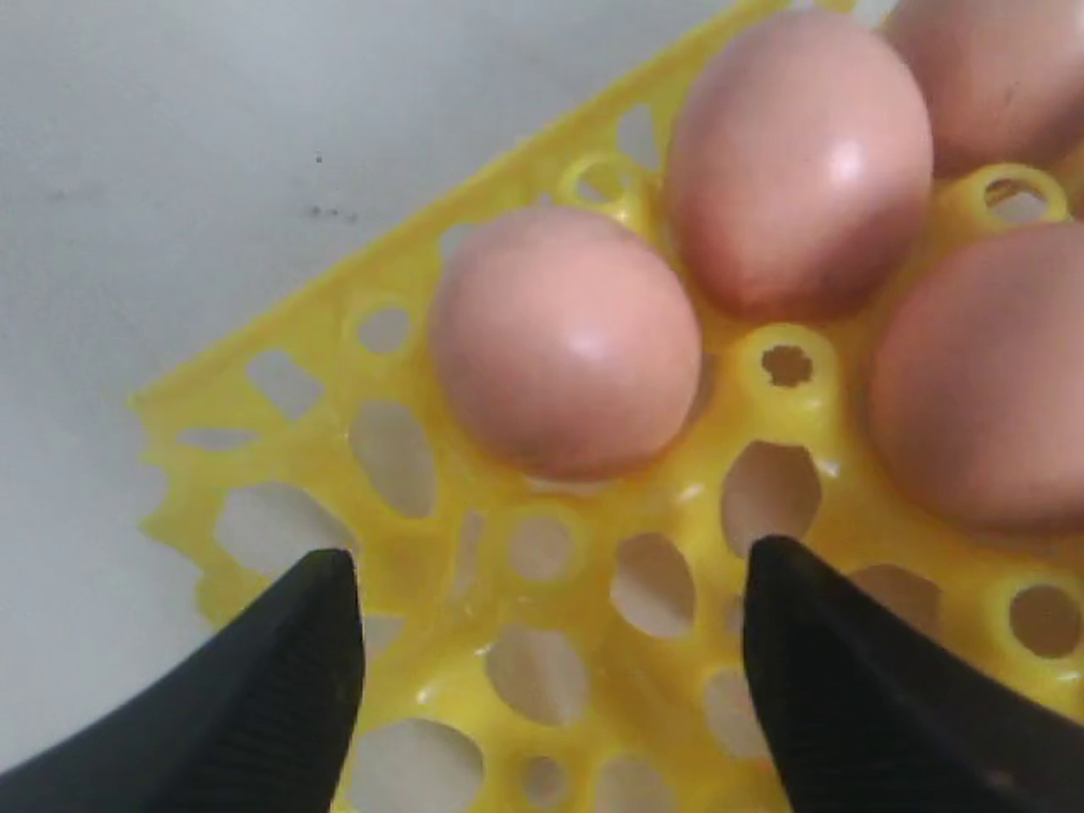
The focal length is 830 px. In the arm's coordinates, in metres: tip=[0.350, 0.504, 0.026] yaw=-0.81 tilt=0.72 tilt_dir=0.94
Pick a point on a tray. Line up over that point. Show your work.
Tray: at (508, 680)
Where the gripper would land: (579, 626)
Gap right in the picture ≈ -0.013 m
Gap up in the picture ≈ -0.011 m
Picture right, in the arm's axes = (cos(yaw), sin(yaw)) = (cos(-0.81), sin(-0.81)) = (0.689, -0.724)
Picture up, in the arm's axes = (-sin(yaw), cos(yaw)) = (0.724, 0.689)
Move = gap right * picture right + gap up * picture up = -0.013 * (0.689, -0.724) + (-0.011) * (0.724, 0.689) = (-0.017, 0.002) m
New position = tip + move = (0.350, 0.504) + (-0.017, 0.002) = (0.333, 0.506) m
Distance to move = sqrt((-0.017)^2 + 0.002^2) = 0.017 m
Already lined up (within 0.02 m)? 0.017 < 0.02, so yes
